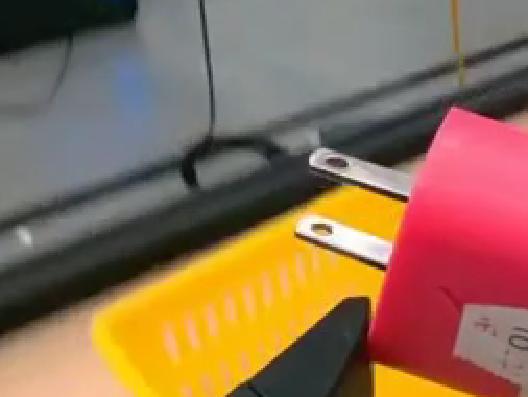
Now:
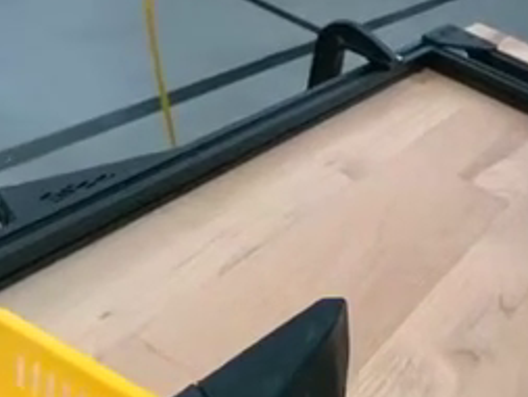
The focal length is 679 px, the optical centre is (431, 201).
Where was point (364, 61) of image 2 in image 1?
out of view
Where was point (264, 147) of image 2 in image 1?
out of view
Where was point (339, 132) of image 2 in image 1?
out of view
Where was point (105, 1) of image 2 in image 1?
out of view
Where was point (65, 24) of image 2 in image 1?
out of view
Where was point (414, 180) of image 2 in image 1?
out of view
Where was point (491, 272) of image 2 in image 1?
out of view
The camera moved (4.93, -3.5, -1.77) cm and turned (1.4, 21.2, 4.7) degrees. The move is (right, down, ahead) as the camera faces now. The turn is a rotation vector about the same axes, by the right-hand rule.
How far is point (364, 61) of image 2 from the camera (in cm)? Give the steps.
In image 1: out of view, so can't triangulate
Depth by eye ≈ 60.6 cm
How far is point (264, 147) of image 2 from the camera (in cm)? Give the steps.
In image 1: out of view, so can't triangulate
Depth by eye ≈ 47.2 cm
